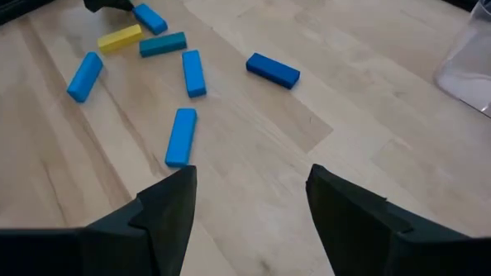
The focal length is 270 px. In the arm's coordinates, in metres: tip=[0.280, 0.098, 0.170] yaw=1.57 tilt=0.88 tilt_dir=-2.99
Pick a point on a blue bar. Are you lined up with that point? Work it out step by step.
Blue bar: at (181, 140)
Going straight down, the gripper lands at: (271, 236)
Error right in the image ≈ -0.099 m
Error up in the image ≈ 0.109 m
Image right, in the arm's axes = (cos(yaw), sin(yaw)) = (cos(1.57), sin(1.57)) = (0.001, 1.000)
Image up, in the arm's axes = (-sin(yaw), cos(yaw)) = (-1.000, 0.001)
Move = error right * image right + error up * image up = -0.099 * (0.001, 1.000) + 0.109 * (-1.000, 0.001) = (-0.109, -0.099) m
Target = tip + move = (0.280, 0.098) + (-0.109, -0.099) = (0.171, -0.001) m
Length of the move = sqrt((-0.109)^2 + (-0.099)^2) = 0.147 m
Lined up (within 0.02 m)? 0.147 >= 0.02, so no
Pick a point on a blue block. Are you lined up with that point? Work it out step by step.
Blue block: at (278, 73)
Going straight down, the gripper lands at: (271, 236)
Error right in the image ≈ 0.024 m
Error up in the image ≈ 0.204 m
Image right, in the arm's axes = (cos(yaw), sin(yaw)) = (cos(1.57), sin(1.57)) = (0.001, 1.000)
Image up, in the arm's axes = (-sin(yaw), cos(yaw)) = (-1.000, 0.001)
Move = error right * image right + error up * image up = 0.024 * (0.001, 1.000) + 0.204 * (-1.000, 0.001) = (-0.204, 0.024) m
Target = tip + move = (0.280, 0.098) + (-0.204, 0.024) = (0.076, 0.122) m
Length of the move = sqrt((-0.204)^2 + 0.024^2) = 0.205 m
Lined up (within 0.02 m)? 0.205 >= 0.02, so no
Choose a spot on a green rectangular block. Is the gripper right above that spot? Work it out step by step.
Green rectangular block: at (170, 43)
Going straight down, the gripper lands at: (271, 236)
Error right in the image ≈ -0.134 m
Error up in the image ≈ 0.279 m
Image right, in the arm's axes = (cos(yaw), sin(yaw)) = (cos(1.57), sin(1.57)) = (0.001, 1.000)
Image up, in the arm's axes = (-sin(yaw), cos(yaw)) = (-1.000, 0.001)
Move = error right * image right + error up * image up = -0.134 * (0.001, 1.000) + 0.279 * (-1.000, 0.001) = (-0.279, -0.134) m
Target = tip + move = (0.280, 0.098) + (-0.279, -0.134) = (0.001, -0.036) m
Length of the move = sqrt((-0.279)^2 + (-0.134)^2) = 0.310 m
Lined up (within 0.02 m)? 0.310 >= 0.02, so no
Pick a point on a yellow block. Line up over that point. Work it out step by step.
Yellow block: at (126, 36)
Going straight down, the gripper lands at: (271, 236)
Error right in the image ≈ -0.211 m
Error up in the image ≈ 0.304 m
Image right, in the arm's axes = (cos(yaw), sin(yaw)) = (cos(1.57), sin(1.57)) = (0.001, 1.000)
Image up, in the arm's axes = (-sin(yaw), cos(yaw)) = (-1.000, 0.001)
Move = error right * image right + error up * image up = -0.211 * (0.001, 1.000) + 0.304 * (-1.000, 0.001) = (-0.304, -0.211) m
Target = tip + move = (0.280, 0.098) + (-0.304, -0.211) = (-0.024, -0.113) m
Length of the move = sqrt((-0.304)^2 + (-0.211)^2) = 0.370 m
Lined up already (within 0.02 m)? 0.370 >= 0.02, so no
